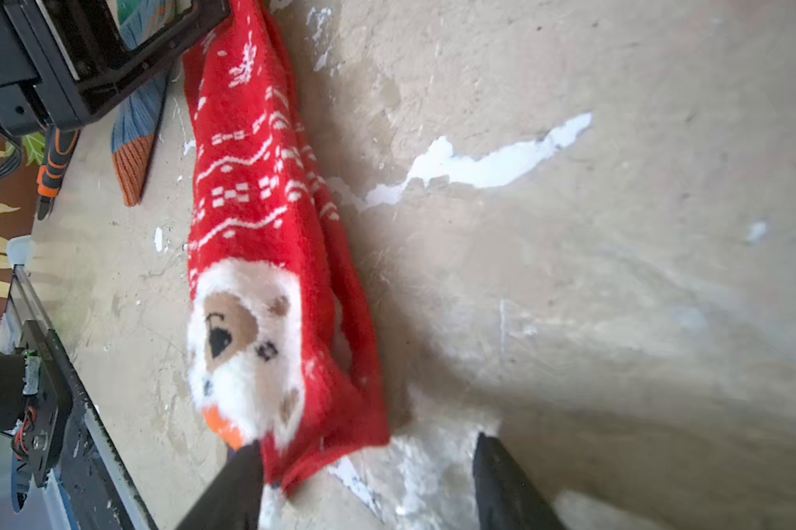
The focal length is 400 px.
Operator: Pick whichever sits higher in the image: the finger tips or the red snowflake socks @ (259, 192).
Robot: In the image, the red snowflake socks @ (259, 192) appears higher than the finger tips.
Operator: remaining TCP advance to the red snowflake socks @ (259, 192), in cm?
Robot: I'd say 6.8 centimeters.
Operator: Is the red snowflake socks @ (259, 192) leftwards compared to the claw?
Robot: Yes
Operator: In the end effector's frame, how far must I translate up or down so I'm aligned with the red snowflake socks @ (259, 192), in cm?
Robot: The gripper should go 3.9 centimeters up.
